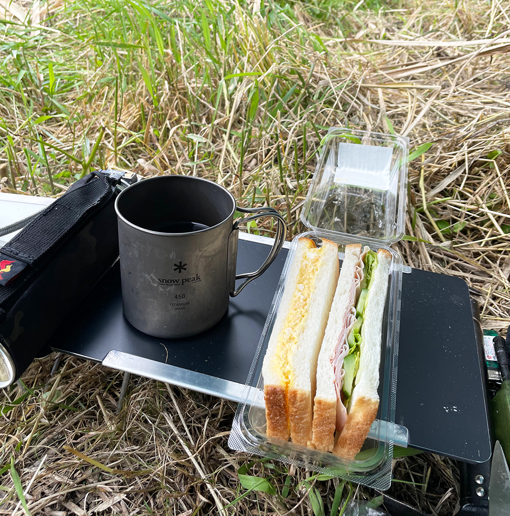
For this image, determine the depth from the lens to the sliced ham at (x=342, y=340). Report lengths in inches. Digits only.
16.8
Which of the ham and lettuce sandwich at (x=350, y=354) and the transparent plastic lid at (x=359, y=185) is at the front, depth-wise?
ham and lettuce sandwich
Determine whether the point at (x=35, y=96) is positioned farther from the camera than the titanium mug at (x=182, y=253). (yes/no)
Yes.
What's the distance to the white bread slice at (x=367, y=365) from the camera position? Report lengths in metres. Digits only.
0.411
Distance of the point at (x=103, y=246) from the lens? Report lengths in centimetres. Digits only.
48.1
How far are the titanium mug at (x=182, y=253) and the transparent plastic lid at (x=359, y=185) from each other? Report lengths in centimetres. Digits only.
29.2
